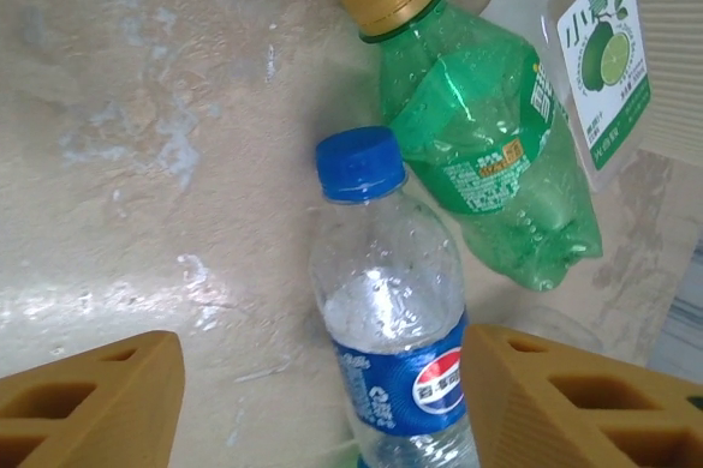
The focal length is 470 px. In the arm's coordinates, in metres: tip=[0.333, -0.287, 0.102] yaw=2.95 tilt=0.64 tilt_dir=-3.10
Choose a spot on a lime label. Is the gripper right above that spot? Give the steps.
Lime label: pixel (600, 29)
Spot straight below the gripper: (174, 217)
Gap right in the image ~ 0.166 m
Gap up in the image ~ 0.061 m
Image right, in the arm's axes = (cos(yaw), sin(yaw)) = (cos(2.95), sin(2.95)) = (-0.982, 0.190)
Image up, in the arm's axes = (-sin(yaw), cos(yaw)) = (-0.190, -0.982)
Move = gap right * image right + gap up * image up = 0.166 * (-0.982, 0.190) + 0.061 * (-0.190, -0.982) = (-0.175, -0.028) m
Target = tip + move = (0.333, -0.287) + (-0.175, -0.028) = (0.158, -0.315) m
Distance to move = sqrt((-0.175)**2 + (-0.028)**2) = 0.177 m
Lined up (within 0.02 m)? 0.177 >= 0.02, so no
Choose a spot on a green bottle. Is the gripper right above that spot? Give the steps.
Green bottle: pixel (471, 111)
Spot straight below the gripper: (174, 217)
Gap right in the image ~ 0.082 m
Gap up in the image ~ 0.035 m
Image right, in the arm's axes = (cos(yaw), sin(yaw)) = (cos(2.95), sin(2.95)) = (-0.982, 0.190)
Image up, in the arm's axes = (-sin(yaw), cos(yaw)) = (-0.190, -0.982)
Move = gap right * image right + gap up * image up = 0.082 * (-0.982, 0.190) + 0.035 * (-0.190, -0.982) = (-0.087, -0.019) m
Target = tip + move = (0.333, -0.287) + (-0.087, -0.019) = (0.246, -0.306) m
Distance to move = sqrt((-0.087)**2 + (-0.019)**2) = 0.089 m
Lined up (within 0.02 m)? 0.089 >= 0.02, so no
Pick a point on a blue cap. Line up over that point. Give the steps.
Blue cap: pixel (359, 165)
Spot straight below the gripper: (174, 217)
Gap right in the image ~ 0.053 m
Gap up in the image ~ 0.017 m
Image right, in the arm's axes = (cos(yaw), sin(yaw)) = (cos(2.95), sin(2.95)) = (-0.982, 0.190)
Image up, in the arm's axes = (-sin(yaw), cos(yaw)) = (-0.190, -0.982)
Move = gap right * image right + gap up * image up = 0.053 * (-0.982, 0.190) + 0.017 * (-0.190, -0.982) = (-0.055, -0.007) m
Target = tip + move = (0.333, -0.287) + (-0.055, -0.007) = (0.278, -0.294) m
Distance to move = sqrt((-0.055)**2 + (-0.007)**2) = 0.055 m
Already lined up (within 0.02 m)? 0.055 >= 0.02, so no
